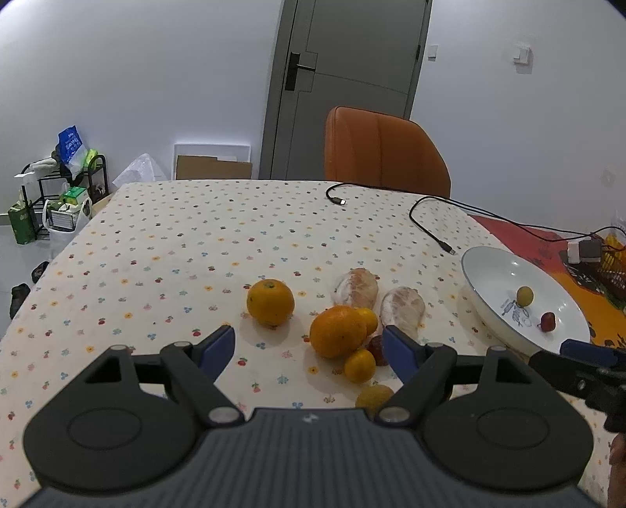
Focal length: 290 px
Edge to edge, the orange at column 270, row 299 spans 4 centimetres.
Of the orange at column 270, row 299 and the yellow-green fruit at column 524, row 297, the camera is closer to the orange.
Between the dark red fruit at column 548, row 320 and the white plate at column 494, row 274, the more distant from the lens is the white plate.
